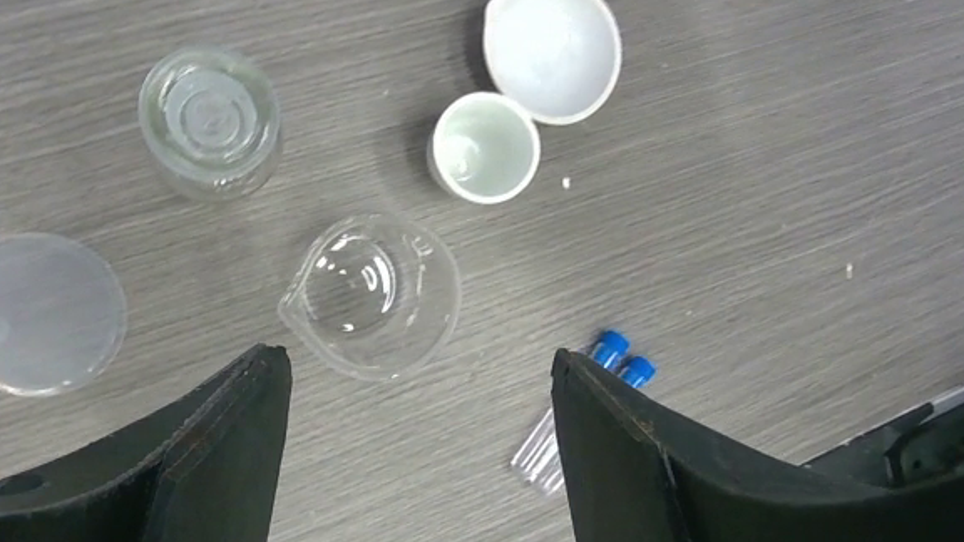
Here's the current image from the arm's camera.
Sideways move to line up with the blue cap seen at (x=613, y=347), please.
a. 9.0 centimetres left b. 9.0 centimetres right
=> b
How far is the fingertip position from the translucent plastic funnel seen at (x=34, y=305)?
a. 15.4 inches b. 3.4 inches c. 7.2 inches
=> c
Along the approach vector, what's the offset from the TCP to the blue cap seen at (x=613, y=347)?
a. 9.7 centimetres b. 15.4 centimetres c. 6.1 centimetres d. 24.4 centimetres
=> a
